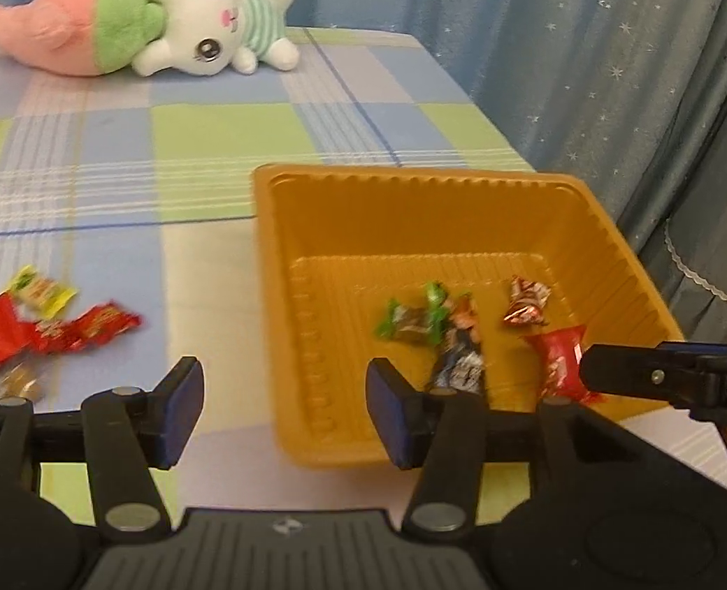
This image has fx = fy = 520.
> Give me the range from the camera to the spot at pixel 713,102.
about 1.012 meters
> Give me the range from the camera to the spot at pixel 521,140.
about 0.997 meters
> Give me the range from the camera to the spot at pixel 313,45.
about 0.646 meters
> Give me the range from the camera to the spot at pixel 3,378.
about 0.244 meters
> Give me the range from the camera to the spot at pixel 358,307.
about 0.361 meters
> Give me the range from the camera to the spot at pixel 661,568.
about 0.049 meters
